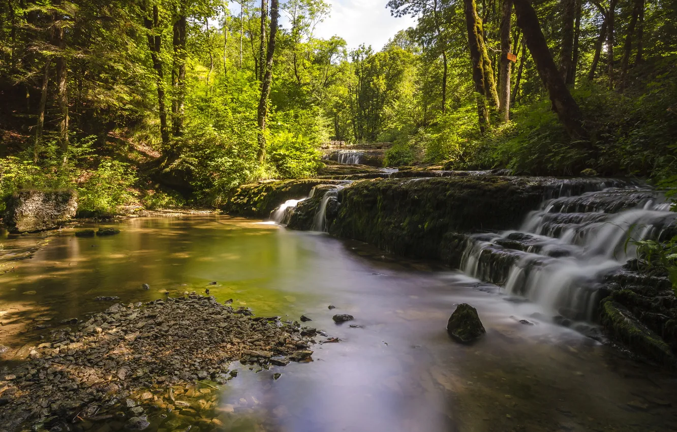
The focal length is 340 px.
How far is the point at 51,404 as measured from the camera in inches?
84.9

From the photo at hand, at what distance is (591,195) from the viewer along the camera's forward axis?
5746 millimetres

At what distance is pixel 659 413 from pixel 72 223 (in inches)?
545

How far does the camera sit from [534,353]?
10.3 ft

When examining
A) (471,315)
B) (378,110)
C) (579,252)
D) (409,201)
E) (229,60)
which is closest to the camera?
(471,315)

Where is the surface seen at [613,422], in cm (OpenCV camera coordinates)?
(180, 136, 221)

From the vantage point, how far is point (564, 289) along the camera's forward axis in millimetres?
3982

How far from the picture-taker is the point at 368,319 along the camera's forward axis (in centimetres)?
402

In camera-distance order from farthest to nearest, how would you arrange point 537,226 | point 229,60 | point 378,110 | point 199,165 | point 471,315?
1. point 378,110
2. point 229,60
3. point 199,165
4. point 537,226
5. point 471,315

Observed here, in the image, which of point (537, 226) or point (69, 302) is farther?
point (537, 226)

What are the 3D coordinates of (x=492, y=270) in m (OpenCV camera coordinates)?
(2.46, 0.87, 5.38)

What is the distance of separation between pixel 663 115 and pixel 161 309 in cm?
934

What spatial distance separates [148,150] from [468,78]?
20.9 meters

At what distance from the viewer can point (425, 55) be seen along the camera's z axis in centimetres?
2164

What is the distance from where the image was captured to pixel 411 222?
7.53m

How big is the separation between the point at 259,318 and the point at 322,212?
760cm

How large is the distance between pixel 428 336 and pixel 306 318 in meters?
1.37

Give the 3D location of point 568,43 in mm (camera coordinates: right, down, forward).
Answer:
(7412, -5532, 10797)

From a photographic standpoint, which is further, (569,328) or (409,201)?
(409,201)

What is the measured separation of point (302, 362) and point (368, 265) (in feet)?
13.0

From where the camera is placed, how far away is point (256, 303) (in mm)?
4363

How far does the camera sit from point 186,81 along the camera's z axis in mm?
18484
